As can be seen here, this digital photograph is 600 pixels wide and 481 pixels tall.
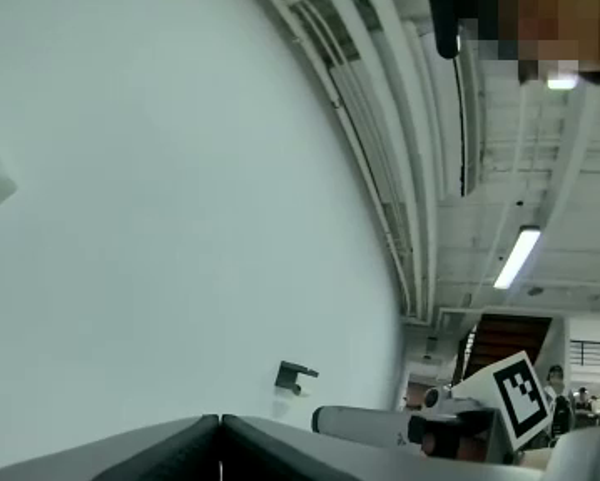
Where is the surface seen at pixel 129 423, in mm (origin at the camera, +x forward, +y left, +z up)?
(348, 330, -377)

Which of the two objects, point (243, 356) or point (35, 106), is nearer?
point (35, 106)

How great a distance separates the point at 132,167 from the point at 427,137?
5.641ft

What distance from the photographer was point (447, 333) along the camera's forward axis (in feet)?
15.501

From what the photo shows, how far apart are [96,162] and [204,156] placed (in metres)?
0.301

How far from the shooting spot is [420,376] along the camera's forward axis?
15.027ft

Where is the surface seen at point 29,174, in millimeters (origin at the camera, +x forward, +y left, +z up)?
(257, 415, 136)

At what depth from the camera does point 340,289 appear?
150.0cm

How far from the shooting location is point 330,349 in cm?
133.7

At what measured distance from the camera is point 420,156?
5.745ft

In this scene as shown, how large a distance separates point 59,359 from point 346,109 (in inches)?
74.01

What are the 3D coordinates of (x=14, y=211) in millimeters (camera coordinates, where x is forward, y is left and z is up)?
(231, 422, 73)

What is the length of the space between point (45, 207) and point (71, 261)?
10.3cm

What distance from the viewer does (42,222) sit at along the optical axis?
0.272 m

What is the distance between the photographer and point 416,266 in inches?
114.17

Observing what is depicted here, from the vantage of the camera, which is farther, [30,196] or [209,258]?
[209,258]

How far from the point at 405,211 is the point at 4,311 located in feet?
8.322

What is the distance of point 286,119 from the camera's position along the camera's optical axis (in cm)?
108.9

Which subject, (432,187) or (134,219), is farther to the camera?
(432,187)

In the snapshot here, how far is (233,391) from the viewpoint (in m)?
0.644

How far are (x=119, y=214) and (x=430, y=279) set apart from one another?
3334 millimetres

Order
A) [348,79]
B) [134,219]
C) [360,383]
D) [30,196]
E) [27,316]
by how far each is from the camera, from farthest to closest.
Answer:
1. [360,383]
2. [348,79]
3. [134,219]
4. [30,196]
5. [27,316]

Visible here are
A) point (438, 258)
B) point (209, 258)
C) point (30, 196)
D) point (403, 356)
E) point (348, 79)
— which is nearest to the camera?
point (30, 196)
